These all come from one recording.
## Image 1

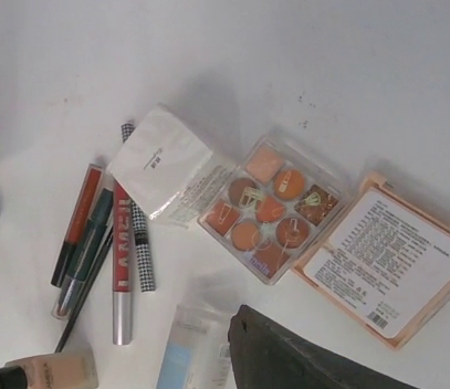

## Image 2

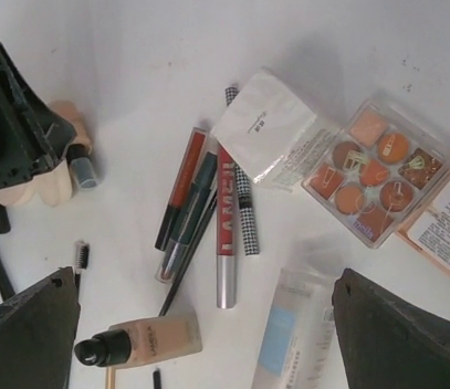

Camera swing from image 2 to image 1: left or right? right
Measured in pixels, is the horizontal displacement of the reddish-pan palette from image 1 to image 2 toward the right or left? right
